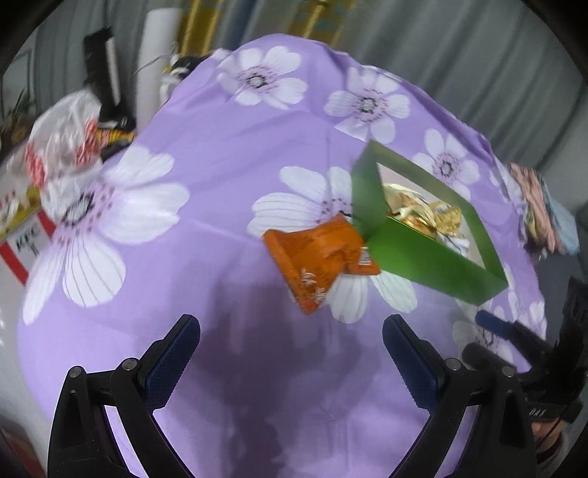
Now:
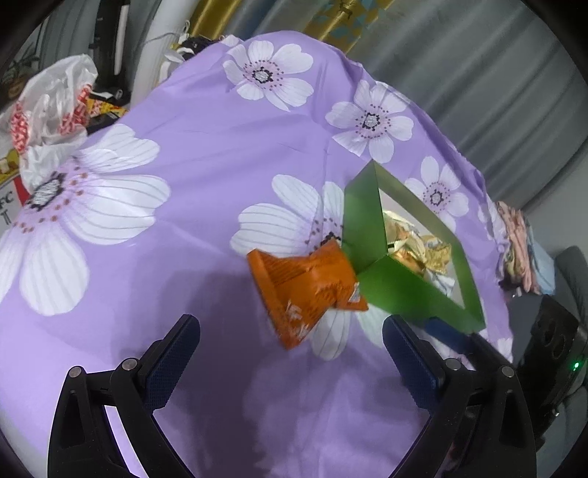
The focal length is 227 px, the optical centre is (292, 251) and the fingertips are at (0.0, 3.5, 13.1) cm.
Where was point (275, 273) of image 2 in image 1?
[288, 246]
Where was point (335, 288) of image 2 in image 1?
[343, 252]
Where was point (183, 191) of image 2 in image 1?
[200, 192]
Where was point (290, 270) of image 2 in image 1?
[300, 241]
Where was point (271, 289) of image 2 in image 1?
[287, 262]
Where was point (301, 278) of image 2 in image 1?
[311, 246]
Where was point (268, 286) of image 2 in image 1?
[284, 260]
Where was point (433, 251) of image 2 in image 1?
[443, 215]
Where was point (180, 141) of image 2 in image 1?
[191, 152]
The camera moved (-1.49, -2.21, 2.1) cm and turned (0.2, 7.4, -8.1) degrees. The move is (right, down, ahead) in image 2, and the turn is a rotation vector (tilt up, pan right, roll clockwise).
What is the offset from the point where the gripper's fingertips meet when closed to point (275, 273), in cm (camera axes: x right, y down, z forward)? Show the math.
Match in image 1: (288, 246)
Lens distortion: small
With the camera's turn undone = (288, 246) rotated by (-0.2, -7.4, 8.1) degrees = (259, 244)
Disparity in y = 244 - 273 = -29 px
Pixels from centre = 244 - 251 = -7 px
Depth = (focal length · move down - pixels from centre · move ahead) / disparity = (227 · (-2.21) - (-7) · 2.1) / (-29) = (-501.67 - (-14.7)) / (-29) = -486.97 / (-29) = 16.8 cm
Right of the camera = (x - centre x) · depth / focal length = (275 - 292) · 16.8 / 227 = -1.3 cm
Down from the camera = (y - centre y) · depth / focal length = (273 - 251) · 16.8 / 227 = 1.6 cm
Offset = (right, down, depth) - fingertips = (-1.3, 1.6, 16.8) - (0.0, 3.5, 13.1) = (-1.3, -1.9, 3.7) cm
Is that point where the fingertips would close? no
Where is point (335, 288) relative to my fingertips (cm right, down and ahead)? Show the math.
Match in image 1: (343, 252)
Lens distortion: small
With the camera's turn undone = (343, 252) rotated by (-0.2, -7.4, 8.1) degrees = (312, 258)
Disparity in y = 258 - 288 = -30 px
Pixels from centre = 258 - 251 = 7 px
Depth = (focal length · move down - pixels from centre · move ahead) / disparity = (227 · (-2.21) - 7 · 2.1) / (-30) = (-501.67 - 14.7) / (-30) = -516.37 / (-30) = 17.2 cm
Right of the camera = (x - centre x) · depth / focal length = (335 - 292) · 17.2 / 227 = 3.3 cm
Down from the camera = (y - centre y) · depth / focal length = (288 - 251) · 17.2 / 227 = 2.8 cm
Offset = (right, down, depth) - fingertips = (3.3, 2.8, 17.2) - (0.0, 3.5, 13.1) = (3.3, -0.7, 4.1) cm
Is that point where the fingertips would close? no
